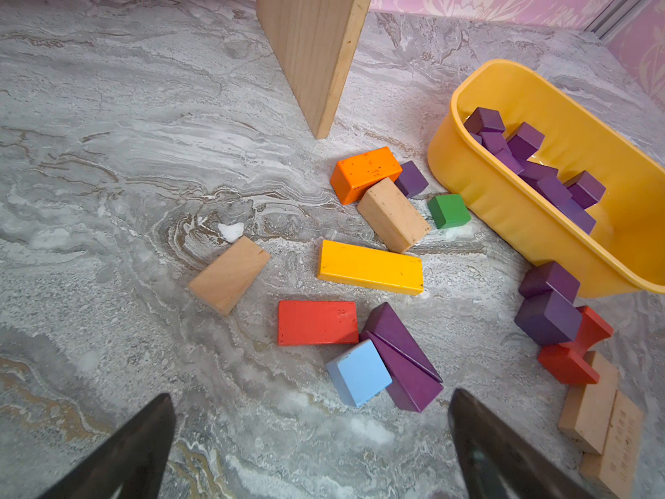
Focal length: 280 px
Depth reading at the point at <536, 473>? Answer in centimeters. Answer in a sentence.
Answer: The point at <536, 473> has a depth from the camera of 6.5 centimetres.
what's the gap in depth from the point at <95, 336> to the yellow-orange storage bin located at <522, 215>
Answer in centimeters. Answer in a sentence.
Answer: Relative to the camera, the yellow-orange storage bin located at <522, 215> is deeper than the point at <95, 336> by 8.9 centimetres.
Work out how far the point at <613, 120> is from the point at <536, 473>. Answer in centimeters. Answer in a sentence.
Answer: The vector from the point at <613, 120> to the point at <536, 473> has a length of 60.7 centimetres.
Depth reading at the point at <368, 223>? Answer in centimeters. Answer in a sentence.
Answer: The distance between the lens and the point at <368, 223> is 27.2 centimetres.
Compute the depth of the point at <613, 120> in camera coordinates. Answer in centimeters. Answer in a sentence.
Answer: From where the picture was taken, the point at <613, 120> is about 46.5 centimetres away.
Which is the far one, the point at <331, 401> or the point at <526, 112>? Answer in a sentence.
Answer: Looking at the point at <331, 401> and the point at <526, 112>, the one further back is the point at <526, 112>.
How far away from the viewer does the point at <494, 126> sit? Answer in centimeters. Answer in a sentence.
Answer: The camera sees the point at <494, 126> at a depth of 32.7 centimetres.
